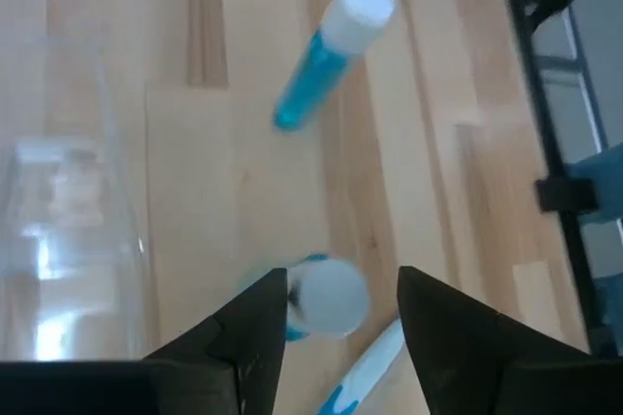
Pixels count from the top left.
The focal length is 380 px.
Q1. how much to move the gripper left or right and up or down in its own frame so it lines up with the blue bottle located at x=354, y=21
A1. To center the blue bottle located at x=354, y=21 on the tool axis, the gripper moves 0.5 centimetres to the right and 7.4 centimetres up.

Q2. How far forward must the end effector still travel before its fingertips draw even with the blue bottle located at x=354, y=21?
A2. 5.1 centimetres from the fingertips.

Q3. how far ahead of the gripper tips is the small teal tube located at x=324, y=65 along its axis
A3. Close to 7.0 centimetres.

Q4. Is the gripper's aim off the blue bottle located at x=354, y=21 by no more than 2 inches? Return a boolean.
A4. false

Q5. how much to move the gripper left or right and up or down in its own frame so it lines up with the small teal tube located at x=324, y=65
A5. Go 0.5 centimetres to the left and 5.9 centimetres up.

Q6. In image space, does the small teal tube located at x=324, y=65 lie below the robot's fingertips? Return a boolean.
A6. False.

